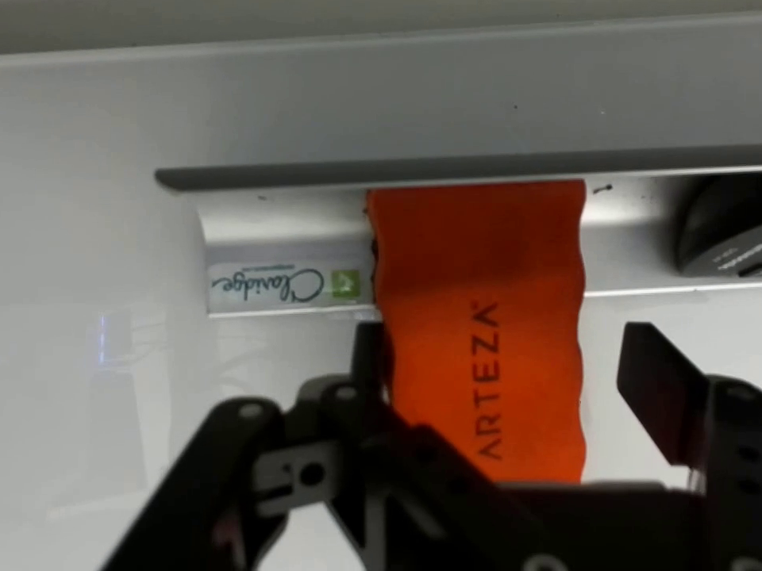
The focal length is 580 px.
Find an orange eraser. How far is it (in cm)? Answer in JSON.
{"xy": [490, 254], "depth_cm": 15.0}
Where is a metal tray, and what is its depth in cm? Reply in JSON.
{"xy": [629, 261], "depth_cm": 19.8}
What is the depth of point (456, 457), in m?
0.09
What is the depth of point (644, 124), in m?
0.21
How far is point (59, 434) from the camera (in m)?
0.21
